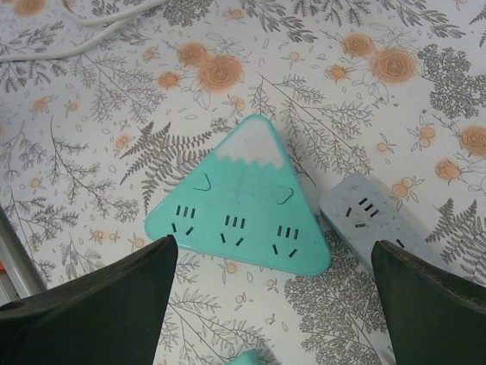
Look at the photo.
- To line the teal triangular socket up vertically with the grey power strip in the picture, must the teal triangular socket slide to the left? Answer in JSON.
- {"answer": "no"}
- Moving the grey power strip only sideways to close the gap with the teal triangular socket, does it go left or right? Answer in JSON.
- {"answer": "left"}
